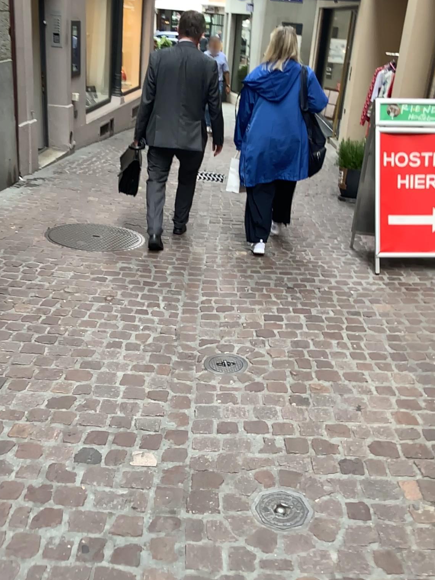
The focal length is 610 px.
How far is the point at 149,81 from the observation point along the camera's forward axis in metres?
4.17

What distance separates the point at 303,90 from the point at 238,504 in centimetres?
314

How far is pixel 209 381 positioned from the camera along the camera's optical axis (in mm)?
2733

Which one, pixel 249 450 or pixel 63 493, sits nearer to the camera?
pixel 63 493

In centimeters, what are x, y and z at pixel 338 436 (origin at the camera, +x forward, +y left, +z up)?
(236, -47, -57)

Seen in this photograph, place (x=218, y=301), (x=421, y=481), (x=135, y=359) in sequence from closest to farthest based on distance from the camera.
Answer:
(x=421, y=481)
(x=135, y=359)
(x=218, y=301)

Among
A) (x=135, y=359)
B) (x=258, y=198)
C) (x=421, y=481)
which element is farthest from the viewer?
(x=258, y=198)

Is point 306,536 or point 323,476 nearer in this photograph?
point 306,536

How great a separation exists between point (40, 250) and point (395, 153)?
2.53 meters

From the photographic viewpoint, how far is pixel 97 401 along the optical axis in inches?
98.8

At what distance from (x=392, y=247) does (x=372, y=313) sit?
898 millimetres

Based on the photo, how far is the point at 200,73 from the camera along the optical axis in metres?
4.17

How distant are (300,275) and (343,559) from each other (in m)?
2.49

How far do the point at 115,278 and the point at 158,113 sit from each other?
4.09 feet

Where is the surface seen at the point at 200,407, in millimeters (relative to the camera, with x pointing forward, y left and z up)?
(2533, 68, -486)

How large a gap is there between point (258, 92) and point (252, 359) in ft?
6.95

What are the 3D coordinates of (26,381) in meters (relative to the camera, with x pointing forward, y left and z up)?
(2.59, 0.80, -0.38)

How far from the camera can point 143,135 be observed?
432 centimetres

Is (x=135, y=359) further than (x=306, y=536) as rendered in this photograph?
Yes

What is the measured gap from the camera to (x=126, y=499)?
199cm

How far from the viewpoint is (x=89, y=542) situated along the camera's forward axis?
180 cm

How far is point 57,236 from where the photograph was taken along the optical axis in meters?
4.55

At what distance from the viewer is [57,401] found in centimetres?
248
